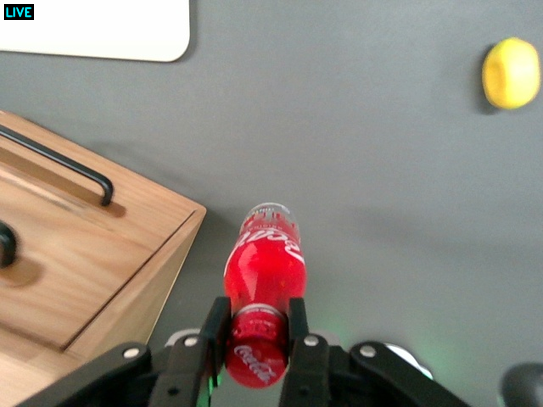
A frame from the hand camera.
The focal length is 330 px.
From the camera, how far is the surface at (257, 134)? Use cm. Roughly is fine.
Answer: 48 centimeters
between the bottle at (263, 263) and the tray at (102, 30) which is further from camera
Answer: the tray
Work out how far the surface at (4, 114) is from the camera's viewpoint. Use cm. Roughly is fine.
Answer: 48 centimeters
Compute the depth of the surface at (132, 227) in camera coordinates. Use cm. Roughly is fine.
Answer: 38 centimeters
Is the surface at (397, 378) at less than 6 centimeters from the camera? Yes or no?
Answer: no
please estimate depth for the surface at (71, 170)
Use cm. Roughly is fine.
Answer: 37 centimeters
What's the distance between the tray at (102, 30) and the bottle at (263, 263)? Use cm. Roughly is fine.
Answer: 43 centimeters
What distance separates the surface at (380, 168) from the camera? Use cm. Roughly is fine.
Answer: 49 centimeters
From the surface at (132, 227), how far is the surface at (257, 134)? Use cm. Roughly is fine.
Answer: 21 centimeters
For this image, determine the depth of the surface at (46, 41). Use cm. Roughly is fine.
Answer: 44 centimeters
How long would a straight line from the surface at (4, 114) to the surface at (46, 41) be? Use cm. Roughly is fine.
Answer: 13 centimeters
